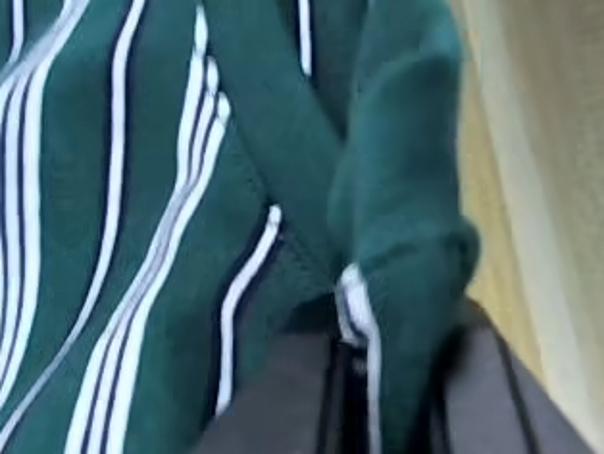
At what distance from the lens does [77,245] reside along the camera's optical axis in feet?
0.388

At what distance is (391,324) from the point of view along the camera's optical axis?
0.067m

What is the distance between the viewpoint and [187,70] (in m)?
0.123

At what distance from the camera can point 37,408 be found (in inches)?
4.17

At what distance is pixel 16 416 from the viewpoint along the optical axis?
10.9 cm

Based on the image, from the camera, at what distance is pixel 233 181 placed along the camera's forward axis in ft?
0.358

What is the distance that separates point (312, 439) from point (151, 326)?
0.048 meters

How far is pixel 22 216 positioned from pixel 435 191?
8.7 cm

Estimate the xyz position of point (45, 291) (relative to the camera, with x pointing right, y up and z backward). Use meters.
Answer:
(-0.051, -0.013, -0.118)

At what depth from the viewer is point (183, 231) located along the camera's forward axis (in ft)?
0.354

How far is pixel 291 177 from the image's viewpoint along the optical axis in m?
0.105

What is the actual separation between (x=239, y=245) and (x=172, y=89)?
0.039 m

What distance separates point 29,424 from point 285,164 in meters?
0.065

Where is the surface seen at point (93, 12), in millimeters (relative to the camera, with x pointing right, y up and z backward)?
(-46, 47, -137)

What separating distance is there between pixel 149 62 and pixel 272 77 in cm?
2.9

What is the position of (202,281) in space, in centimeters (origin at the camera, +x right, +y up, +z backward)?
(-1.7, -1.0, -10.2)

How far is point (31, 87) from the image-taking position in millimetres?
129
